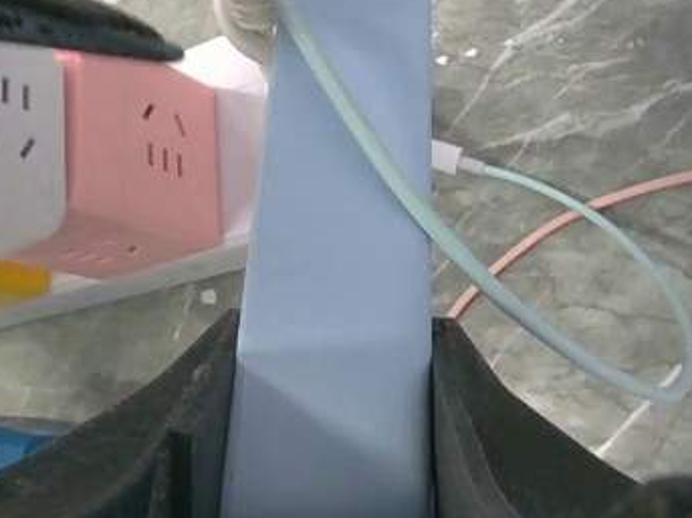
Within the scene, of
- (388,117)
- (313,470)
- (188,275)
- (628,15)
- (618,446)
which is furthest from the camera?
(188,275)

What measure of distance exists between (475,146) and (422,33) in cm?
13.6

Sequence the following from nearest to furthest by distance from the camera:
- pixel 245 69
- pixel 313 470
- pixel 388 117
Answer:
pixel 313 470 → pixel 388 117 → pixel 245 69

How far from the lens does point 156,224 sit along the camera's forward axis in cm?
26.7

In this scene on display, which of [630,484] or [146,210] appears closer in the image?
[630,484]

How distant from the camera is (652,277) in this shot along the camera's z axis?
24.4 centimetres

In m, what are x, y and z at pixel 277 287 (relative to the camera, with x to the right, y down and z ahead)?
(-0.010, 0.004, 0.125)

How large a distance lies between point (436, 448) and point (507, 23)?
203 mm

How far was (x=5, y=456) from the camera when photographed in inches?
11.18

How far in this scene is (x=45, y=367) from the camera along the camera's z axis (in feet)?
1.214

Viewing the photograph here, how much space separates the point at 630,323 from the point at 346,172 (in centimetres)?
14.1

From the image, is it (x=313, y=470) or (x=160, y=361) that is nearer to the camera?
(x=313, y=470)

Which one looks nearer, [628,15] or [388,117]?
[388,117]

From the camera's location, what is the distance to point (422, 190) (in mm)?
132

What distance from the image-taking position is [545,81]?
27.2cm

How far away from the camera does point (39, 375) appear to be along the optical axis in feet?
1.218

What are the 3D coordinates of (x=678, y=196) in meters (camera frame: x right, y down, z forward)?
(0.095, -0.018, 0.245)

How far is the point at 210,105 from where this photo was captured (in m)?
0.299

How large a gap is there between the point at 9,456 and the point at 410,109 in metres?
0.204

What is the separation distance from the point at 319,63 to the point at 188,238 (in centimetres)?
14.7

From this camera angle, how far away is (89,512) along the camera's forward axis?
0.069 metres

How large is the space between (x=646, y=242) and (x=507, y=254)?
4.2 cm

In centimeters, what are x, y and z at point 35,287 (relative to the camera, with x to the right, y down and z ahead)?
(-11.7, 1.0, 33.4)
